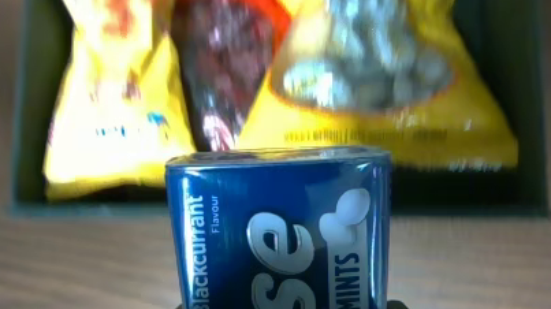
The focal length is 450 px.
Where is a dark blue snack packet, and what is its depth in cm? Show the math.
Pixel: (280, 211)
Opposite edges: (181, 285), (386, 285)
Apparent size = 386 − 181 = 205 px
Actual size ≈ 3.5 cm
Distance = focal length × actual size / apparent size = 450 × 3.5 / 205 = 7.7 cm
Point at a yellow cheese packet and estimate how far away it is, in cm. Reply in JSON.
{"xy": [119, 131], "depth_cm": 17.6}
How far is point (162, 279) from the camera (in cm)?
24.1
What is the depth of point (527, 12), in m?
0.16
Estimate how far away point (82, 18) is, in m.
0.18
